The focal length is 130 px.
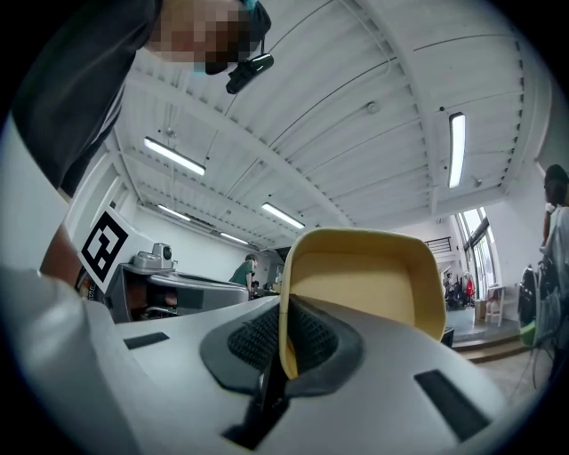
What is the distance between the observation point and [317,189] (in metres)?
2.678

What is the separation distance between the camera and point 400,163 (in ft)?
5.652

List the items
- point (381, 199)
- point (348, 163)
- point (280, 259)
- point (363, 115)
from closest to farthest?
point (363, 115) < point (348, 163) < point (381, 199) < point (280, 259)

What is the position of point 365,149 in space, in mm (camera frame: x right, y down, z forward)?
(1190, -1203, 1705)

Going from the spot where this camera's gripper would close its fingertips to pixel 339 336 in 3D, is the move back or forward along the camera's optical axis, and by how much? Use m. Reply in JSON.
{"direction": "back", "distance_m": 0.052}

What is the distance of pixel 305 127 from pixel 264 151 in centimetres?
72.1

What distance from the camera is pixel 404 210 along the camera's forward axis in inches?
106.34

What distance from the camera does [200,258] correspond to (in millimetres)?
5061

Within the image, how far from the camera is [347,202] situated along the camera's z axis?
2923mm

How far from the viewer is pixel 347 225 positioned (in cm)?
347.6

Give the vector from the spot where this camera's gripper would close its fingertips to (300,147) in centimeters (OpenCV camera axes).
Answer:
(20.3, -132.0, 181.3)

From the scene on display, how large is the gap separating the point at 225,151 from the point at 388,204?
363.4 centimetres

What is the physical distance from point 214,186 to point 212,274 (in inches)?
153.19

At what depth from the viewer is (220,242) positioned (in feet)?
18.361

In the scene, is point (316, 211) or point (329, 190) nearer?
point (329, 190)

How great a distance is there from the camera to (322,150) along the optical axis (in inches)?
74.62

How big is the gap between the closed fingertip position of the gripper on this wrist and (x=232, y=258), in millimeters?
6211

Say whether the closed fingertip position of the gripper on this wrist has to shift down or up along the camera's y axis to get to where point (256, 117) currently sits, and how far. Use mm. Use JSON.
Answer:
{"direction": "up", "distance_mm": 1608}

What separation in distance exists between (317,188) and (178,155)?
2.721 m

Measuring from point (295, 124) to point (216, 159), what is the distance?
168.4 cm

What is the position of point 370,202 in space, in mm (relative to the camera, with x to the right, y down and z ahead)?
(1889, -607, 2764)

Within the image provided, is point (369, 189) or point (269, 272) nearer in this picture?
point (369, 189)

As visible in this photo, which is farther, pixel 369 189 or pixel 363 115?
pixel 369 189

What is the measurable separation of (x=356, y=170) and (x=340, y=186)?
47.5 centimetres

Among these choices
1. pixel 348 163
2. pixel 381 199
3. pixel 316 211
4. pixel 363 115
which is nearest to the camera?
pixel 363 115

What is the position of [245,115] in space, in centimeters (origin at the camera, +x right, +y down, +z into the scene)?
(-58.7, -159.1, 152.4)

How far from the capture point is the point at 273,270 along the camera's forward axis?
17.812 feet
